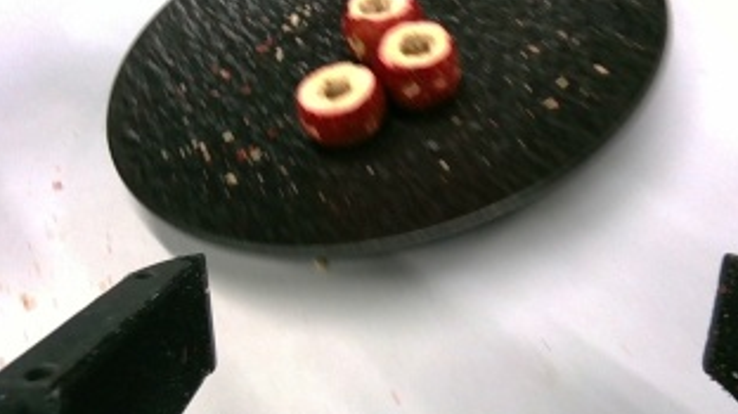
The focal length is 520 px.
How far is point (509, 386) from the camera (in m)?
0.132
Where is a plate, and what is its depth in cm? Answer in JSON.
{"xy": [549, 3], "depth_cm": 19.5}
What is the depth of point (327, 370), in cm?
14.4
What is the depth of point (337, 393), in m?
0.139
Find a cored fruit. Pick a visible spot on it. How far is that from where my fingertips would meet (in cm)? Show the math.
Where the fingertips would meet: pixel (451, 252), depth ≈ 11.2 cm
Cored fruit: pixel (339, 93), depth ≈ 17.5 cm
Forward = object depth - fingertip depth = 17.5 - 11.2 = 6.3 cm
Right of the fingertips ≈ -3.3 cm
Down from the fingertips ≈ -5.0 cm
Straight-line distance = sqrt(forward^2 + right^2 + down^2) = sqrt(6.3^2 + (-3.3)^2 + (-5.0)^2) = 8.7 cm
